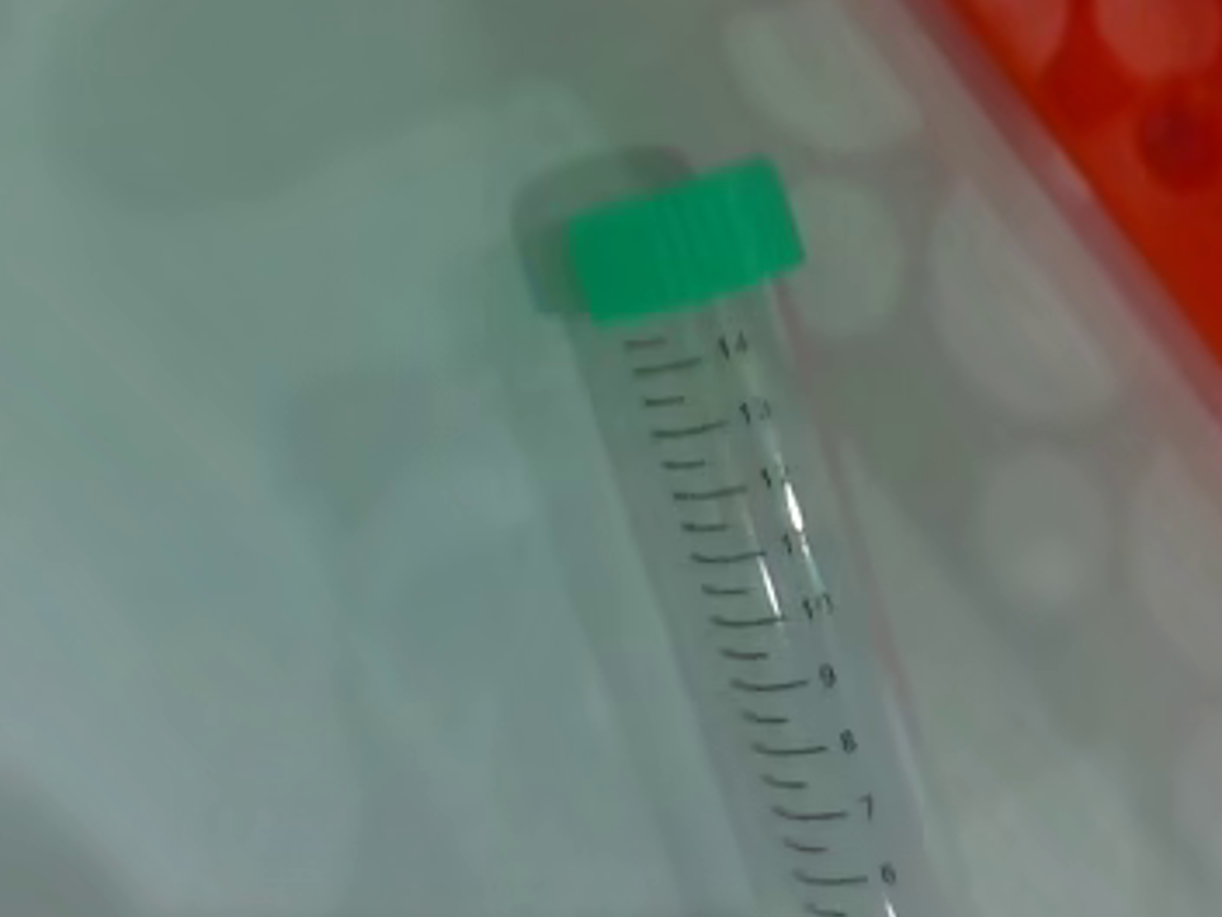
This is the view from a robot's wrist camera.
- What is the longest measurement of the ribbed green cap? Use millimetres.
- 20 mm
